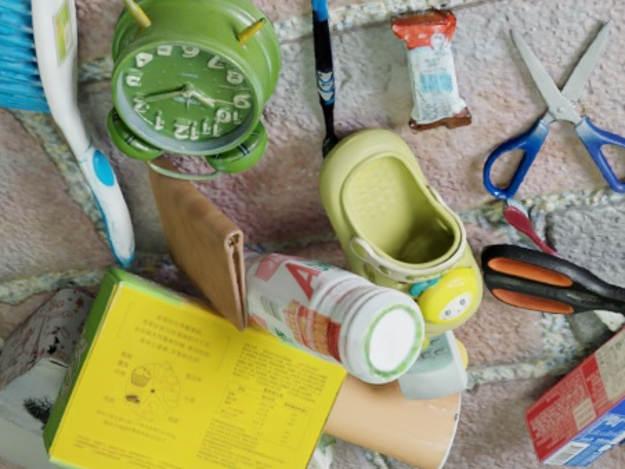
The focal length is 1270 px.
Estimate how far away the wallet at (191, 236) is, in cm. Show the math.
Endpoints: (147, 165), (243, 328)
Physical span ≈ 14.4 cm
Span in pixels = sqrt((243 - 147)^2 + (328 - 165)^2) = 189 px
Depth = focal length * physical span / span in pixels = 1270 * 14.4 / 189 = 96.8 cm
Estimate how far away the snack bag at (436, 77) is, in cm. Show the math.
Endpoints: (422, 11), (440, 126)
Physical span ≈ 7.9 cm
Span in pixels = sqrt((440 - 422)^2 + (126 - 11)^2) = 116 px
Depth = focal length * physical span / span in pixels = 1270 * 7.9 / 116 = 86.5 cm
